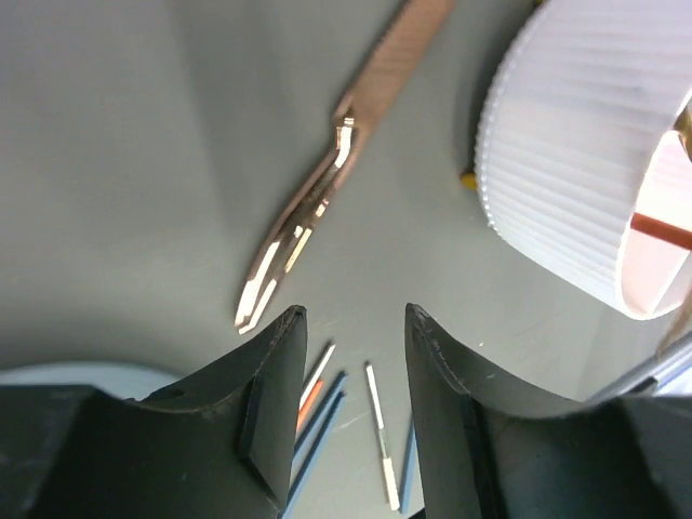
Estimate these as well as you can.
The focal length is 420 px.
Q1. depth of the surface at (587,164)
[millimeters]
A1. Depth: 149 millimeters.

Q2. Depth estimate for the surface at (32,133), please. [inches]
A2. 5.0 inches or so.

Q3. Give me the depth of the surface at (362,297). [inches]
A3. The camera is 9.1 inches from the surface at (362,297).

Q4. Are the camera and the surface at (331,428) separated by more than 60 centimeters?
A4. No

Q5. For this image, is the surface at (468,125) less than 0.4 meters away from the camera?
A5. Yes

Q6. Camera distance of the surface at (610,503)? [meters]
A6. The depth is 0.035 meters.

